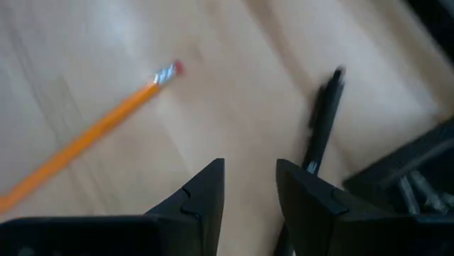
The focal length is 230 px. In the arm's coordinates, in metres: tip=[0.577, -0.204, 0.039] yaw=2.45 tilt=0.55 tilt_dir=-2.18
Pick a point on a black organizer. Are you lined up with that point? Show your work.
Black organizer: pixel (411, 178)
Spot straight below the gripper: (251, 168)
Error right in the image ≈ 0.094 m
Error up in the image ≈ -0.007 m
Image right, in the arm's axes = (cos(yaw), sin(yaw)) = (cos(2.45), sin(2.45)) = (-0.770, 0.638)
Image up, in the arm's axes = (-sin(yaw), cos(yaw)) = (-0.638, -0.770)
Move = error right × image right + error up × image up = 0.094 × (-0.770, 0.638) + (-0.007) × (-0.638, -0.770) = (-0.068, 0.065) m
Goal = tip + move = (0.577, -0.204) + (-0.068, 0.065) = (0.509, -0.139) m
Distance to move = √((-0.068)² + 0.065²) = 0.094 m
Lined up (within 0.02 m)? 0.094 ≥ 0.02, so no
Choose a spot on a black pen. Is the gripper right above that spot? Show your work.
Black pen: pixel (323, 121)
Spot straight below the gripper: (251, 168)
Error right in the image ≈ 0.044 m
Error up in the image ≈ 0.027 m
Image right, in the arm's axes = (cos(yaw), sin(yaw)) = (cos(2.45), sin(2.45)) = (-0.770, 0.638)
Image up, in the arm's axes = (-sin(yaw), cos(yaw)) = (-0.638, -0.770)
Move = error right × image right + error up × image up = 0.044 × (-0.770, 0.638) + 0.027 × (-0.638, -0.770) = (-0.051, 0.007) m
Goal = tip + move = (0.577, -0.204) + (-0.051, 0.007) = (0.526, -0.197) m
Distance to move = √((-0.051)² + 0.007²) = 0.051 m
Lined up (within 0.02 m)? 0.051 ≥ 0.02, so no
